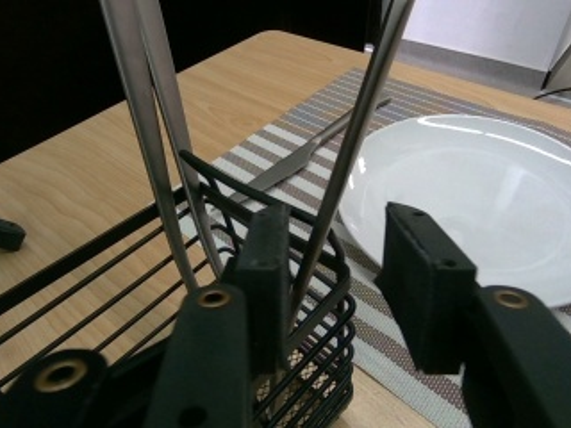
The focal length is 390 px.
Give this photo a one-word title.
Tableware
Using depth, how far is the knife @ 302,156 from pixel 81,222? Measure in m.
Somewhere around 0.195 m.
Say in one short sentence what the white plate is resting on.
The white plate is on a striped placemat.
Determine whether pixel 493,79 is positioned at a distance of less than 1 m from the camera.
no
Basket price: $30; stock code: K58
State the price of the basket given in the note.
$30
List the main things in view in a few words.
Plate, knife, striped placemat, wire basket, metal utensils, gripper, table
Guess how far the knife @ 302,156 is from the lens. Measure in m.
That's 0.350 m.
